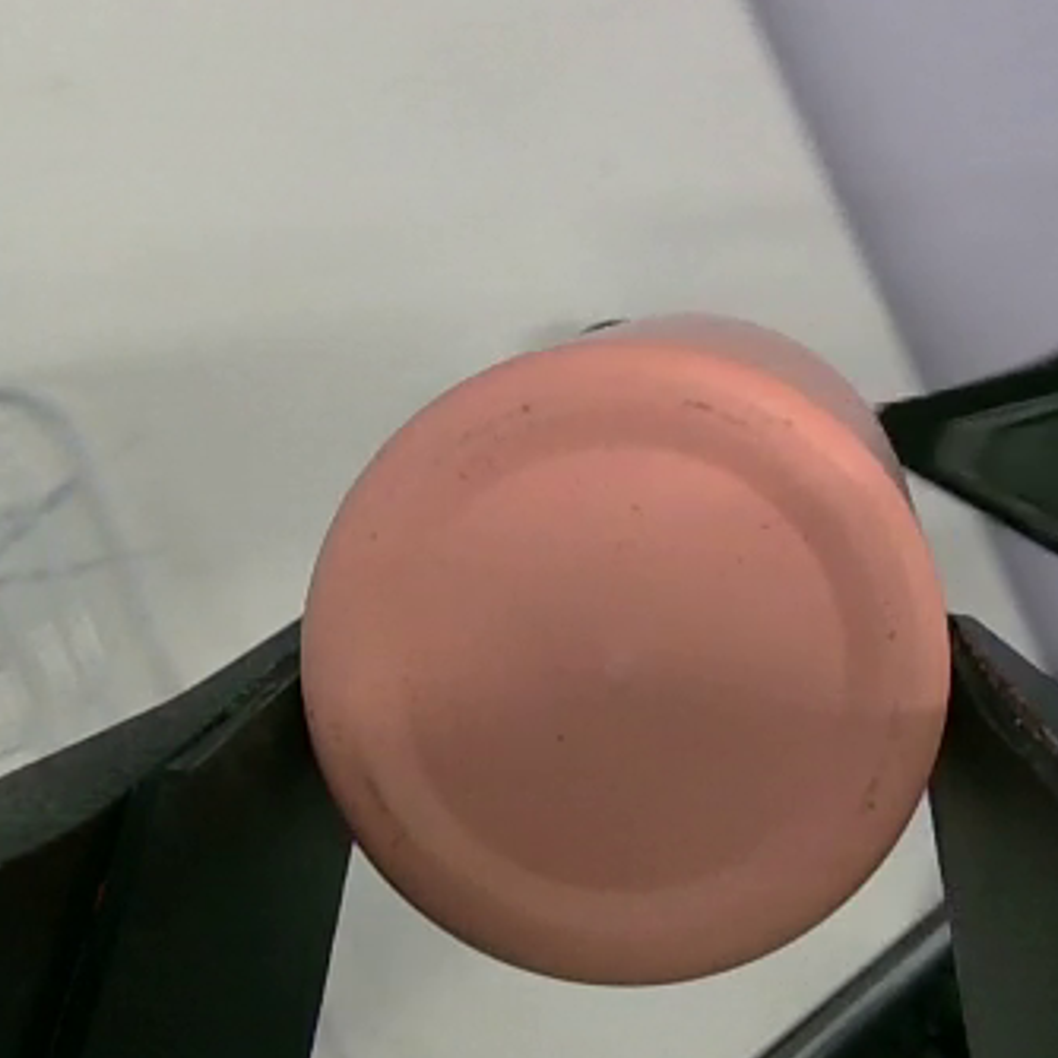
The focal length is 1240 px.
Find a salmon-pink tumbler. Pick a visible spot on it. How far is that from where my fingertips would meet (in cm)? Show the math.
Where the fingertips would meet: at (652, 634), depth ≈ 14.9 cm
Salmon-pink tumbler: at (625, 612), depth ≈ 10.9 cm
Ahead = object depth − fingertip depth = 10.9 − 14.9 = -4.0 cm
Right of the fingertips ≈ -0.1 cm
Down from the fingertips ≈ -0.7 cm
Total distance = √(ahead² + right² + down²) = √((-4.0)² + (-0.1)² + (-0.7)²) = 4.1 cm
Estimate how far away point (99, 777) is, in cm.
9.1
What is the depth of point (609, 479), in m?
0.109
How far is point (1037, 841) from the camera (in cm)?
9.8
